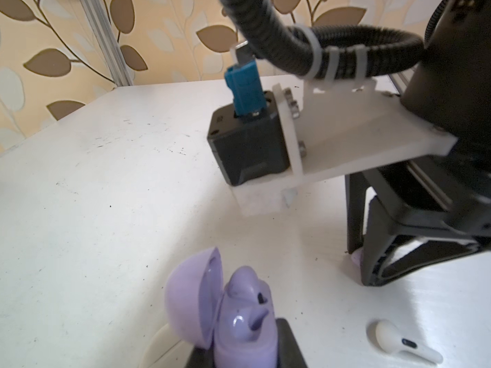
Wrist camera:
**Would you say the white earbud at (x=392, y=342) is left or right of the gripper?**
right

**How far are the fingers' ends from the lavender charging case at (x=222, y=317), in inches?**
about 0.6 in

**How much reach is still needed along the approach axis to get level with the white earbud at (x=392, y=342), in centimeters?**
about 2.0 cm

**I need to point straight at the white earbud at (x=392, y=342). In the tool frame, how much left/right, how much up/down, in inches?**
3.3 in right; 1.5 in down

